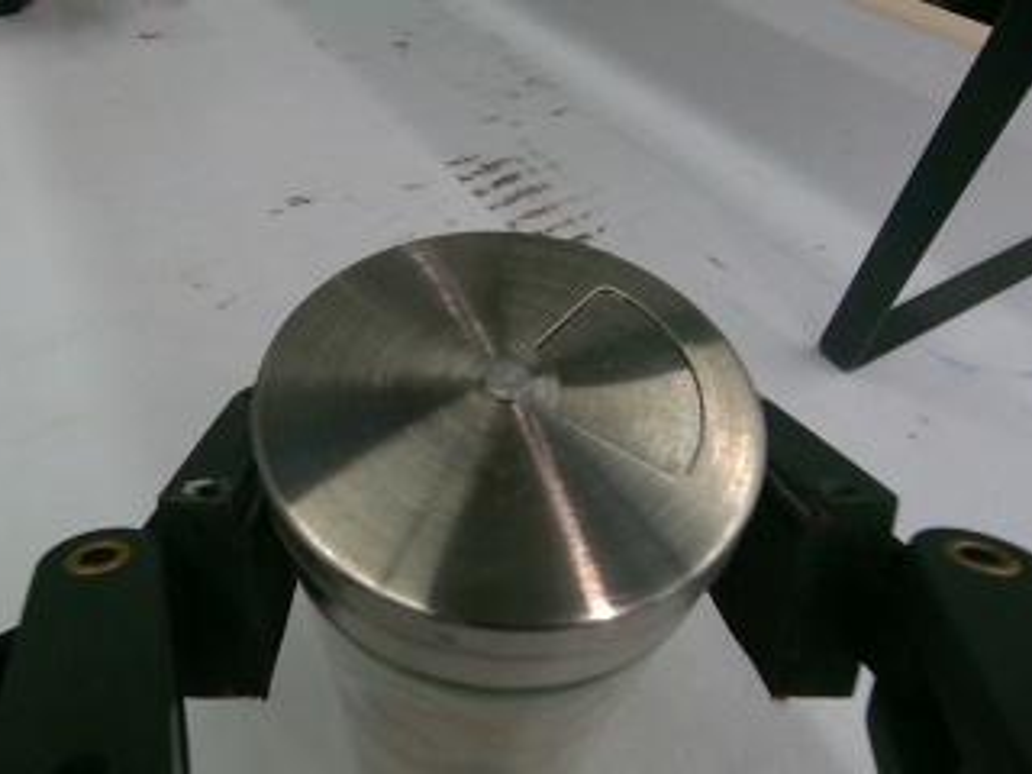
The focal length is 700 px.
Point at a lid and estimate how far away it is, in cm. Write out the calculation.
Pixel: (507, 414)
Edges: (259, 459), (762, 459)
Apparent span = 762 − 259 = 503 px
Actual span ≈ 4.4 cm
Distance = focal length × actual span ÷ apparent span = 700 × 4.4 ÷ 503 = 6.1 cm
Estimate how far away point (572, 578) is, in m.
0.054
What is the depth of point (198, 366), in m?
0.209
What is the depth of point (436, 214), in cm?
25.6
